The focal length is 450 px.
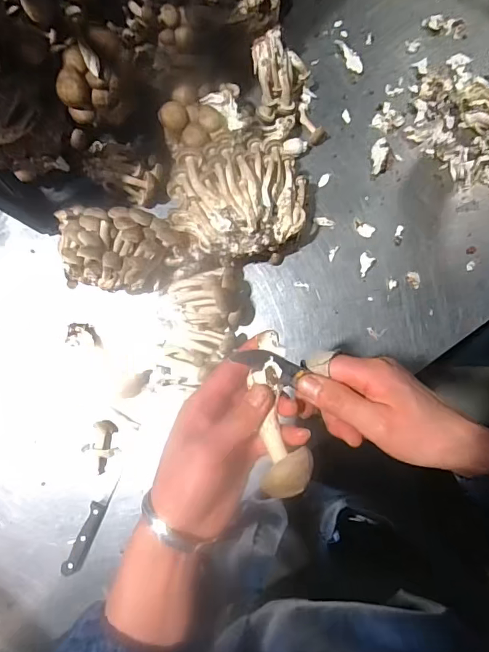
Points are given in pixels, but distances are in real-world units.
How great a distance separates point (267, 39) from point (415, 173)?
0.269m

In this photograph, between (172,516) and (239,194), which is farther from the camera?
(239,194)

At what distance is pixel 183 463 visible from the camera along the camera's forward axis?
299 millimetres

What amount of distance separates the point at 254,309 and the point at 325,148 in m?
0.256

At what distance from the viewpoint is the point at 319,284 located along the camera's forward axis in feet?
2.053

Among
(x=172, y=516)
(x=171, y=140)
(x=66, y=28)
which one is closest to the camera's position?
(x=172, y=516)

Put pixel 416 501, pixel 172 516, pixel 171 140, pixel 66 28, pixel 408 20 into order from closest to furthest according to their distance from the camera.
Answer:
pixel 172 516 < pixel 416 501 < pixel 66 28 < pixel 171 140 < pixel 408 20

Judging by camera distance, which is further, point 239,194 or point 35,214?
point 35,214

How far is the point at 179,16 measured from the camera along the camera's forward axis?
55.9 cm

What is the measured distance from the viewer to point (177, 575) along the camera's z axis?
11.86 inches

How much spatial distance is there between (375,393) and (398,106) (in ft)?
1.690

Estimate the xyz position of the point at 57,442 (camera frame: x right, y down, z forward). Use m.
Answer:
(-0.252, 0.157, 0.606)

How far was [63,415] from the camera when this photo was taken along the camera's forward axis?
1.973 feet

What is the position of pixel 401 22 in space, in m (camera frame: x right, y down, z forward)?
(0.234, -0.453, 0.672)

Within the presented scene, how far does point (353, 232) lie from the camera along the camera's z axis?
62.8 cm

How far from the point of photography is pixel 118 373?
1.988 ft

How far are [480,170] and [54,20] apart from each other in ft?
1.887

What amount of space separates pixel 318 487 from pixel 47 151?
533mm

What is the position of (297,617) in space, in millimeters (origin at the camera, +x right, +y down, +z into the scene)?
(32, 178, 274)

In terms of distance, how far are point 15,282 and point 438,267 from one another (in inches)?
23.21

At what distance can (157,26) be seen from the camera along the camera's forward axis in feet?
1.839

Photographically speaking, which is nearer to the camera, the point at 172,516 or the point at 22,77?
the point at 172,516

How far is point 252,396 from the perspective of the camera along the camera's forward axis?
0.311 meters
